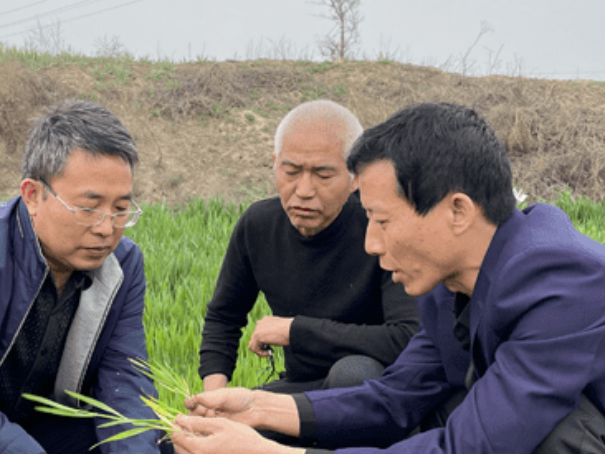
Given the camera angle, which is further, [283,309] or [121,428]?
[283,309]

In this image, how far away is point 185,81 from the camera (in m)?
16.7

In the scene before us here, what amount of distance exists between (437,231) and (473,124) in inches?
9.6

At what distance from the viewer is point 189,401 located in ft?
7.82

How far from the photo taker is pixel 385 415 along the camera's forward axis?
2.55 m

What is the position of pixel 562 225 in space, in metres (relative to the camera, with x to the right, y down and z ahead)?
(0.55, 0.00, 2.04)

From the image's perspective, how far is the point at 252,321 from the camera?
4889mm

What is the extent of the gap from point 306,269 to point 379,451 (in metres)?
1.52

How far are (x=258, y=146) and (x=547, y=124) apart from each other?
15.4 ft

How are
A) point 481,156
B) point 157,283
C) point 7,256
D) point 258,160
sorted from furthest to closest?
point 258,160, point 157,283, point 7,256, point 481,156

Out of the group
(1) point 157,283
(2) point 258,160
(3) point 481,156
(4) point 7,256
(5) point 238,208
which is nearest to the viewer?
(3) point 481,156

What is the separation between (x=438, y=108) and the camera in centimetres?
205

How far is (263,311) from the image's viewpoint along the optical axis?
203 inches

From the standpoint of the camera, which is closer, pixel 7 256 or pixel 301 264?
pixel 7 256

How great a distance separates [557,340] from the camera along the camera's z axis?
1.83 m

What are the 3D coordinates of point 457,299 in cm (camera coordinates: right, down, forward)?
(38, 18, 230)

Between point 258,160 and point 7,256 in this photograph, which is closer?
point 7,256

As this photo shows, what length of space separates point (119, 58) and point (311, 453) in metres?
16.2

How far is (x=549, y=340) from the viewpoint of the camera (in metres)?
1.84

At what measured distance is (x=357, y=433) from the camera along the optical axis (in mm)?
2534

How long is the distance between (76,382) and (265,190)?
1168cm

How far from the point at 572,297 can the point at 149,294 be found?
145 inches

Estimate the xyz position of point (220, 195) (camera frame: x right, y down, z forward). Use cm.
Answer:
(-126, -48, 1392)
